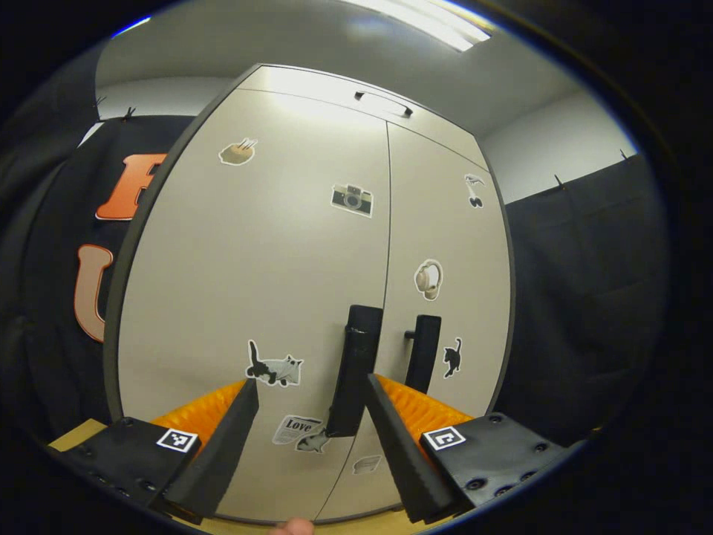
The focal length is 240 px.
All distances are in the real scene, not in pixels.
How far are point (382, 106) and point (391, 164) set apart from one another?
0.167 m

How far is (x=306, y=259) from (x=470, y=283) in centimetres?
22.6

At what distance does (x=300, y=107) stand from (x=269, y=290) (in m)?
0.291

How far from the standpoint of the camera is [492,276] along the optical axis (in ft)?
1.088

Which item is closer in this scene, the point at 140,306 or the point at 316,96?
the point at 140,306

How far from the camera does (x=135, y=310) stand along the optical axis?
0.139 meters

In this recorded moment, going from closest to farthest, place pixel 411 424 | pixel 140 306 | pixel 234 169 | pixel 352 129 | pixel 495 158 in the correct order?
pixel 411 424 < pixel 140 306 < pixel 234 169 < pixel 352 129 < pixel 495 158

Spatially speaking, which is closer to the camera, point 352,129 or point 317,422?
point 317,422

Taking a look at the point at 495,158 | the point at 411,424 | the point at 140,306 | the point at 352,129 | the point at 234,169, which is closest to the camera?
the point at 411,424

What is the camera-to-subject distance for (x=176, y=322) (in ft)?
0.513

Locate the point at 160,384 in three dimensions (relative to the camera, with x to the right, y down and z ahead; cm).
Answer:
(-16.8, 12.3, 13.4)

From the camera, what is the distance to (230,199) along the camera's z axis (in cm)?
19.8

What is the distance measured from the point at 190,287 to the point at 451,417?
218 millimetres

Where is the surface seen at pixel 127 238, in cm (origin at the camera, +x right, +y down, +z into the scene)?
(-21.4, -3.4, 14.6)

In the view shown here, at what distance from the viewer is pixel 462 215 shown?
0.325 m

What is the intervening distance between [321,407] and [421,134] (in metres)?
0.461

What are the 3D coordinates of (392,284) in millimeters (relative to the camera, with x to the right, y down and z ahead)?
(38, 21, 249)

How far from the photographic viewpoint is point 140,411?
0.114m

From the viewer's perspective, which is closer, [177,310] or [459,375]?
[177,310]

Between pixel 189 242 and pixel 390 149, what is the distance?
287mm

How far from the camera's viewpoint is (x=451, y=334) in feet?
0.903

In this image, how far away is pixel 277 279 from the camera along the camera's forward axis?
0.662 feet

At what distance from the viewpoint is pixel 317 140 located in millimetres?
254
